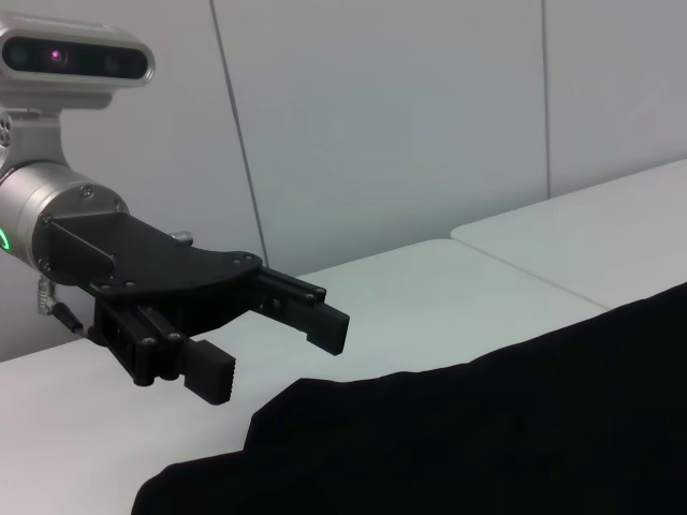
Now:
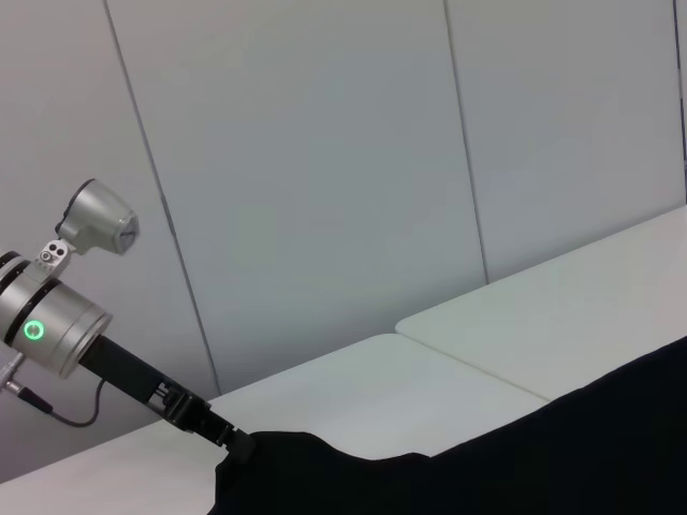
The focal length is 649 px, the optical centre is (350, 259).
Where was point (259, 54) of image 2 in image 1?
out of view
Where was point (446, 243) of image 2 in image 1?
[511, 152]
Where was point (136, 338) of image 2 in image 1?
[195, 219]
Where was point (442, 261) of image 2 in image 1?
[505, 171]
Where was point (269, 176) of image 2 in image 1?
[337, 65]
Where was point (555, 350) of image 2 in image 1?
[617, 265]
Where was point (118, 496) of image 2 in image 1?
hidden
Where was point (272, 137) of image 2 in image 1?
[343, 23]
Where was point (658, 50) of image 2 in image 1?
out of view
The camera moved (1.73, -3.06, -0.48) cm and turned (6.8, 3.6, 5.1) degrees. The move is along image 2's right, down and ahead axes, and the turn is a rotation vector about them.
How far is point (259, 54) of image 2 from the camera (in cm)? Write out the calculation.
In image 1: out of view, so can't triangulate
Estimated depth: about 74.4 cm
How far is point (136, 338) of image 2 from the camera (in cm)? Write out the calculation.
In image 1: (195, 219)
Lens distortion: small
Corrected for the turn = (195, 219) rotated by (-6.8, -3.6, -5.1) degrees = (151, 312)
Disparity in y = 312 - 338 = -26 px
Pixels from centre = 312 - 259 = 53 px
Depth = (focal length * move down - pixels from centre * move ahead) / disparity = (649 * (-3.06) - 53 * (-0.48)) / (-26) = (-1985.94 - (-25.44)) / (-26) = -1960.5 / (-26) = 75.4 cm
